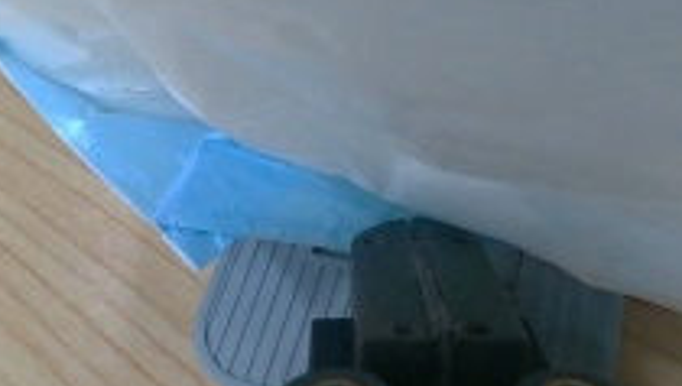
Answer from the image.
pixel 92,355 rearward offset from pixel 462,364 = 0.057 m
viewer distance to pixel 202,277 = 0.140 m
pixel 550,355 observed depth = 0.093 m
